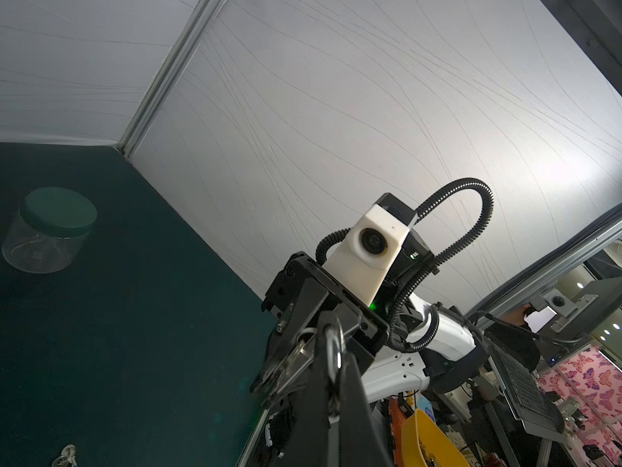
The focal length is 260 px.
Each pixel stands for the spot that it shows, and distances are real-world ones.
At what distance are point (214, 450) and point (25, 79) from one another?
71.1 centimetres

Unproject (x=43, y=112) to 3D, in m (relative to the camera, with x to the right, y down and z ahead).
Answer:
(-0.562, -0.240, 0.583)

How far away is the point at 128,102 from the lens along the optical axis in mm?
715

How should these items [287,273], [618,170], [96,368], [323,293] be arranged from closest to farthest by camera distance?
[323,293] → [287,273] → [96,368] → [618,170]

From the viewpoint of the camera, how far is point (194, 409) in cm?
47.6

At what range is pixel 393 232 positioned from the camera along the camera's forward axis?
16.8cm

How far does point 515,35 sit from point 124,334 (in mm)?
946

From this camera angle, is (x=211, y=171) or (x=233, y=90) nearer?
(x=233, y=90)

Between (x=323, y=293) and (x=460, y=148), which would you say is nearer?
(x=323, y=293)

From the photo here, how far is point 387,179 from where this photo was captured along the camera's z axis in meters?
0.66

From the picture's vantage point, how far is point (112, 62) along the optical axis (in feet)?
1.99

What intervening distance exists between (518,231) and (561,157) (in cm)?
17.8

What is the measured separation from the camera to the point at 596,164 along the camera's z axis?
53.9cm

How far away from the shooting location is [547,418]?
0.66 m

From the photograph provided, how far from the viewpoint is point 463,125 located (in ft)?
1.93

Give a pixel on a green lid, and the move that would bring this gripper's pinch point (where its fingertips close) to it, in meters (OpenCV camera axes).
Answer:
(51, 230), offset (-0.377, -0.053, 0.308)

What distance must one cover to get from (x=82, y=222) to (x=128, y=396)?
0.854 feet

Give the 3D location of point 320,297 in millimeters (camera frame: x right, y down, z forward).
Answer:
(8, 44, 197)
